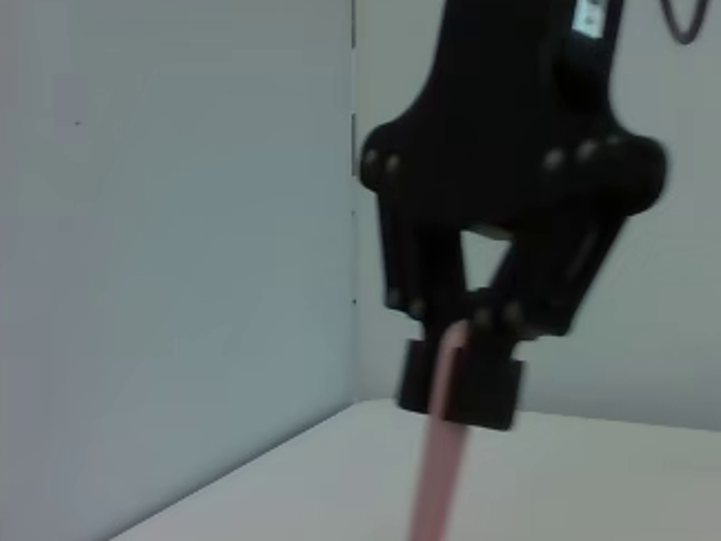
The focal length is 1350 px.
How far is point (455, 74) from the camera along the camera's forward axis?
0.360 m

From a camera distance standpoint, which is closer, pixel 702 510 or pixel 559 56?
pixel 559 56

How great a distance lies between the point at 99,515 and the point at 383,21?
0.425m

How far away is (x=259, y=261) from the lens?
852 millimetres

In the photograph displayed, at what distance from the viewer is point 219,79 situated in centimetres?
79.0

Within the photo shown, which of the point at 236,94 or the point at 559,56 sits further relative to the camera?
the point at 236,94

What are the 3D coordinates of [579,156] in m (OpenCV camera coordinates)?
(0.055, -0.028, 0.336)

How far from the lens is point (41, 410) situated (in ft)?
2.135

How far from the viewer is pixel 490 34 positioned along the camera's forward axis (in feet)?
1.162

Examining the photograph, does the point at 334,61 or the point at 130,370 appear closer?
the point at 130,370

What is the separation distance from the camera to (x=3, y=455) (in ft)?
2.059

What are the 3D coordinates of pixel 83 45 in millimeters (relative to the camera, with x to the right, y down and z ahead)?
(-137, -111, 663)

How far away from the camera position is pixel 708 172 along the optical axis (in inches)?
35.27

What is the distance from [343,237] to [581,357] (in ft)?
0.616

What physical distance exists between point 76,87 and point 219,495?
25.6cm

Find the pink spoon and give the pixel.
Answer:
(435, 502)

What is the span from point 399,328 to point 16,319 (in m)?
0.408

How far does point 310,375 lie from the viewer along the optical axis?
93.2 cm
